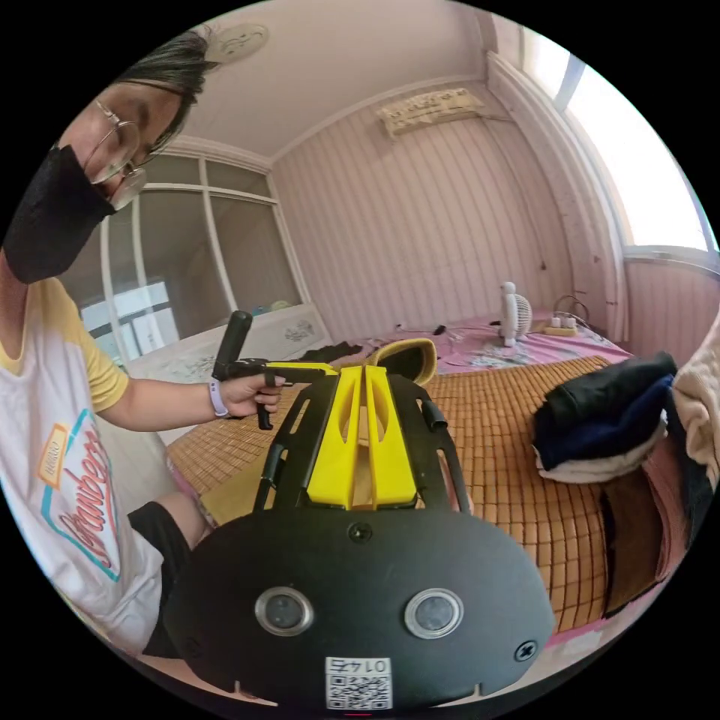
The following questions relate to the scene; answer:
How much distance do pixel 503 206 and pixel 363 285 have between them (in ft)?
4.73

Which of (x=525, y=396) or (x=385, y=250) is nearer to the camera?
(x=525, y=396)

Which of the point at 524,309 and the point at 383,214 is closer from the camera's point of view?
the point at 524,309

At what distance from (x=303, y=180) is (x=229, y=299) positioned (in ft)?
4.78

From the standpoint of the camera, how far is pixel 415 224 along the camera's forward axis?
58.93 inches

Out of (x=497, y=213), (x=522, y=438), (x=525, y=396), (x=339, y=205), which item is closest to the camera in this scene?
(x=522, y=438)

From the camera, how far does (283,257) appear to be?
199.1 cm

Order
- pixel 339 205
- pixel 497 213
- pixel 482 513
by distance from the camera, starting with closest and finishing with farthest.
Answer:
pixel 482 513 → pixel 497 213 → pixel 339 205

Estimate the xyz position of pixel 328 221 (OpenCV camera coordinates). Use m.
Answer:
(-0.301, -1.399, 1.739)

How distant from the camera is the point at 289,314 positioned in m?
1.88

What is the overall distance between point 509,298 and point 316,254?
181.5cm

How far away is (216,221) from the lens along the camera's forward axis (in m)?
1.31

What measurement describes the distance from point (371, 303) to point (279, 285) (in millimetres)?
969

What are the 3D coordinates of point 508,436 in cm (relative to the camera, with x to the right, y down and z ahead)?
(35.2, 16.7, 40.9)

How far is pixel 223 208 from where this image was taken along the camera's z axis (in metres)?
1.33

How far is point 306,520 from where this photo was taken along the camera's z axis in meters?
0.05

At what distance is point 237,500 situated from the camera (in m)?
0.43

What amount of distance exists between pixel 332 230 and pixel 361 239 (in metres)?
0.32

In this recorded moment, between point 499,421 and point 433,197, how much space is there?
1.76m

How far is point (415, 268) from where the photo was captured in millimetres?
1668

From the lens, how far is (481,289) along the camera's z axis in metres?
1.52

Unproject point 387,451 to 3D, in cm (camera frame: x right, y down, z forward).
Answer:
(1.0, 3.0, 7.2)
